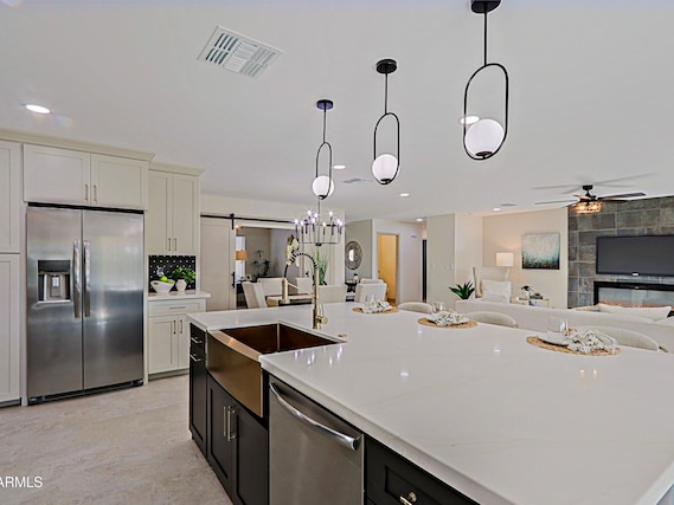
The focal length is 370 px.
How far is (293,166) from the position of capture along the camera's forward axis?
4431mm

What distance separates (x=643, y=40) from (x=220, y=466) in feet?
10.4

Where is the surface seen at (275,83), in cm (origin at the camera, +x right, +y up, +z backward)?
(-38, 106, -233)

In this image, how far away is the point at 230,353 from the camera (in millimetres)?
1960

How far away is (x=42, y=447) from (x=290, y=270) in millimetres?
5714

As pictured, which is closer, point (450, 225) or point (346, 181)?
point (346, 181)

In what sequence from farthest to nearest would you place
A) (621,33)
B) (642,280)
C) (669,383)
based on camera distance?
(642,280)
(621,33)
(669,383)

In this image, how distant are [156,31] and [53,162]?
2.42 m

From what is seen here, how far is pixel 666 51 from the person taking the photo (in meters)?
1.95

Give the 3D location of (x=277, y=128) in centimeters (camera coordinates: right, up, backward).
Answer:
(-50, 105, -314)

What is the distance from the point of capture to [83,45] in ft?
6.30

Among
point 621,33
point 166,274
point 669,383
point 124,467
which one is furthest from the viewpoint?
point 166,274

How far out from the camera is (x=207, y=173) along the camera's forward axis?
15.9 feet

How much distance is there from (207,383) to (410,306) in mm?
1833

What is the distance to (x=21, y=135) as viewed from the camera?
3295mm

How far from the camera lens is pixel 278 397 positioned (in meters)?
1.45

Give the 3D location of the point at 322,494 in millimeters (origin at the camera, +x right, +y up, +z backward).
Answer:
(-46, -799, -1225)

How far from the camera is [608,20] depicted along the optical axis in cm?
170

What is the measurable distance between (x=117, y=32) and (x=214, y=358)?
1.77 metres

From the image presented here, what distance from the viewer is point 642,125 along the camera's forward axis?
3.00 metres

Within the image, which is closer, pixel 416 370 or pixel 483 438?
pixel 483 438

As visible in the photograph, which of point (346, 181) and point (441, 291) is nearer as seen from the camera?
point (346, 181)

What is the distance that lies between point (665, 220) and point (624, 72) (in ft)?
19.9
